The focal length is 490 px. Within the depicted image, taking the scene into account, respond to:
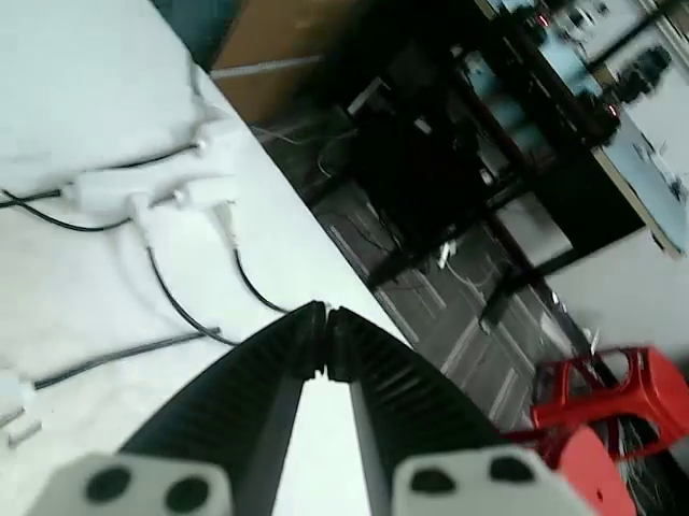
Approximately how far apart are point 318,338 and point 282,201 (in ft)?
1.419

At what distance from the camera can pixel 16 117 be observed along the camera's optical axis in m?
0.401

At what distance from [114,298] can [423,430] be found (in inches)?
13.55

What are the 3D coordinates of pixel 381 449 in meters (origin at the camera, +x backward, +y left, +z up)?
(-0.082, -0.007, -0.034)

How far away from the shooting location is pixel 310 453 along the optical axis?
412mm

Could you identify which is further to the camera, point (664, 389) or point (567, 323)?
point (567, 323)

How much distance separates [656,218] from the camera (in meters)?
1.356

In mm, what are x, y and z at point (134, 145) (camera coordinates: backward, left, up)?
(-460, 191, 99)

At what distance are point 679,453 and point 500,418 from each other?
1263mm

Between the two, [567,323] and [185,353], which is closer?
[185,353]

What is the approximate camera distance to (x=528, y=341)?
6.940ft

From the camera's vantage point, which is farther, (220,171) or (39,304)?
(220,171)

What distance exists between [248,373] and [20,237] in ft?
1.090

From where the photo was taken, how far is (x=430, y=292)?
1858 mm

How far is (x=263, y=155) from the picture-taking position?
56.2 cm

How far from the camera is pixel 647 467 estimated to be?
216.4cm

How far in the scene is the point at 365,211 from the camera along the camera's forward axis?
181.0 cm
